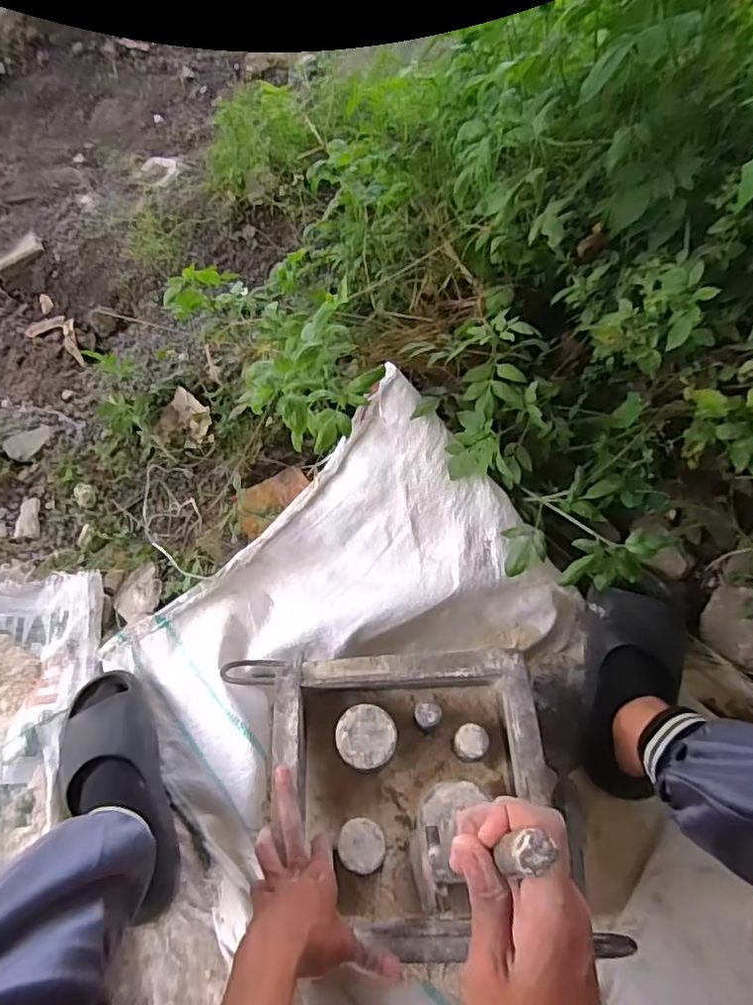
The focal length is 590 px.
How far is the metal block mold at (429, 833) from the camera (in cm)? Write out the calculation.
Endpoints: (223, 669), (636, 950)
Actual span ≈ 47.3 cm
Apparent span = sqrt((636 - 223)^2 + (950 - 669)^2) = 500 px
Depth = focal length * actual span / apparent span = 590 * 47.3 / 500 = 55.8 cm
